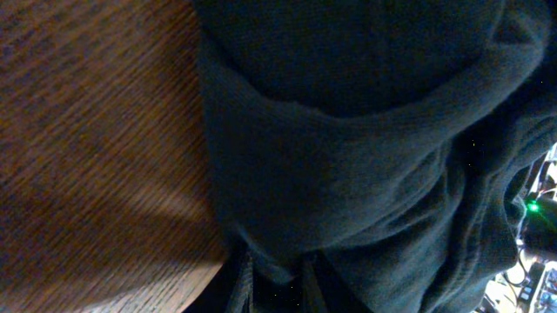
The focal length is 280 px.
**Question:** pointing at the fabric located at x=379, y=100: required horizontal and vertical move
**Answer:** 0.025 metres right, then 0.055 metres up.

